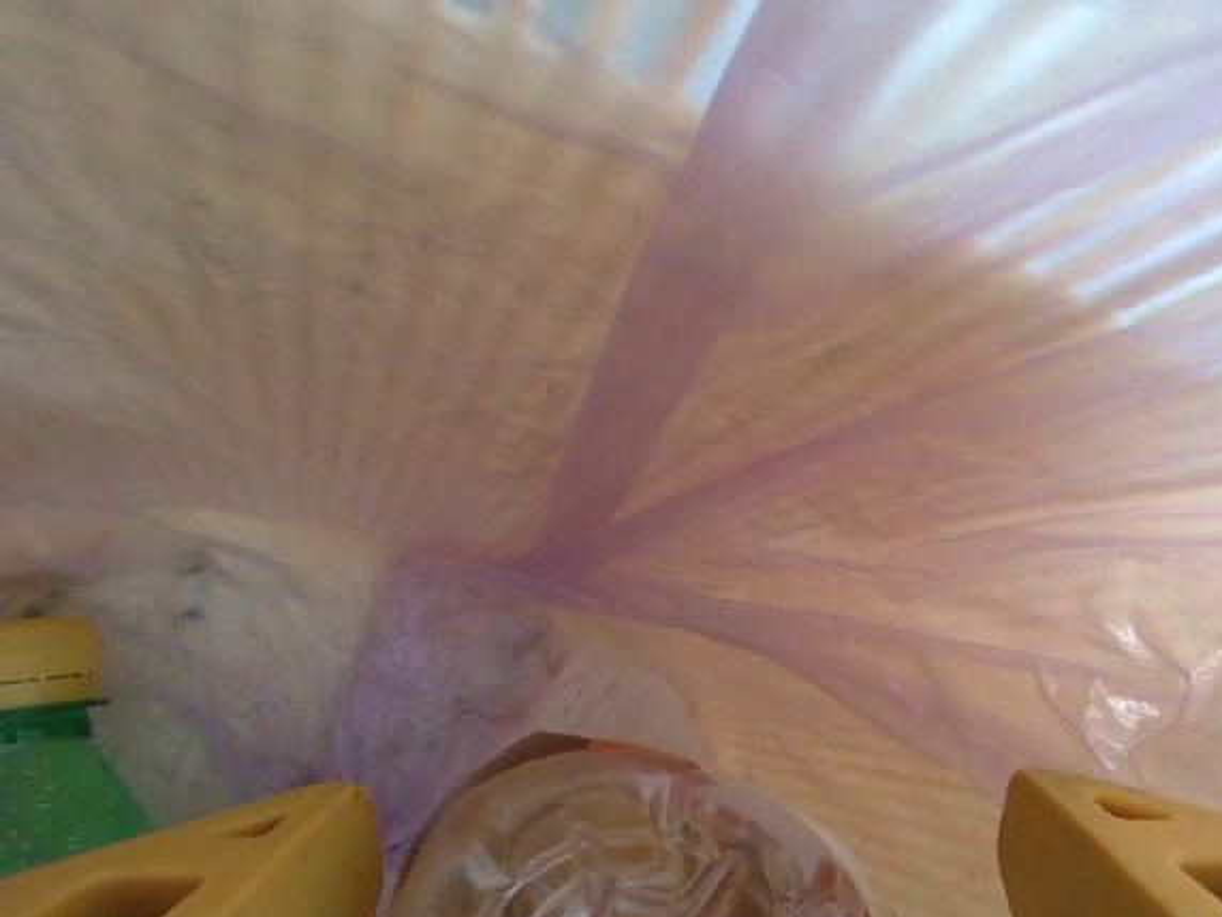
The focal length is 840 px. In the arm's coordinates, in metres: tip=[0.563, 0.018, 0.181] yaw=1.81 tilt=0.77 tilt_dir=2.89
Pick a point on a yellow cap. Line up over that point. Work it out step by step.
Yellow cap: pixel (48, 661)
Going straight down, the gripper lands at: (452, 733)
Gap right in the image ~ -0.087 m
Gap up in the image ~ 0.016 m
Image right, in the arm's axes = (cos(yaw), sin(yaw)) = (cos(1.81), sin(1.81)) = (-0.237, 0.972)
Image up, in the arm's axes = (-sin(yaw), cos(yaw)) = (-0.972, -0.237)
Move = gap right * image right + gap up * image up = -0.087 * (-0.237, 0.972) + 0.016 * (-0.972, -0.237) = (0.005, -0.088) m
New position = tip + move = (0.563, 0.018) + (0.005, -0.088) = (0.568, -0.070) m
Length of the move = sqrt(0.005**2 + (-0.088)**2) = 0.088 m
Lined up before the move (within 0.02 m)? 0.088 >= 0.02, so no
